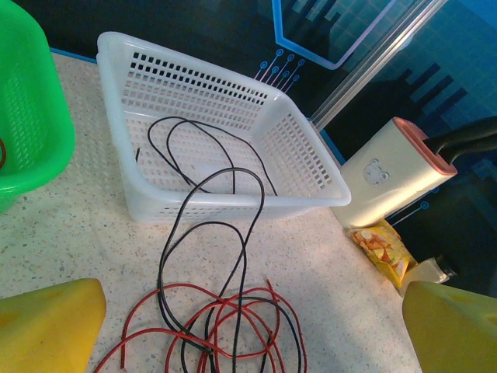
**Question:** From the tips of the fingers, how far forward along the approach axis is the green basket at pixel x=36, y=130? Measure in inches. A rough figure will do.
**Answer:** 8

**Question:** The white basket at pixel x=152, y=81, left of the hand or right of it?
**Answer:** left

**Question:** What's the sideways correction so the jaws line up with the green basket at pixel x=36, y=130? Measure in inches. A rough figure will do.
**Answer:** left 8

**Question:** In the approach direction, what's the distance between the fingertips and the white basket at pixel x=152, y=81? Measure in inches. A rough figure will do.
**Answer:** 15

